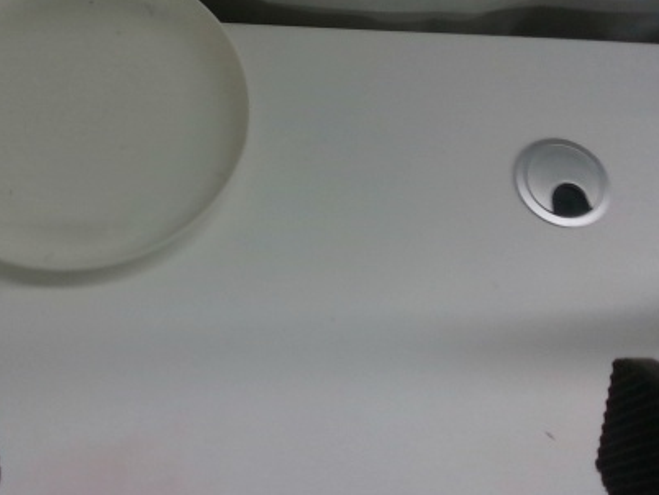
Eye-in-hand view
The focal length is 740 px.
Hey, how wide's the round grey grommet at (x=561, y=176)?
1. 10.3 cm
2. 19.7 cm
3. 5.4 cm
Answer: 3
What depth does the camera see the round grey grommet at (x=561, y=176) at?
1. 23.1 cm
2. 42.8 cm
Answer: 2
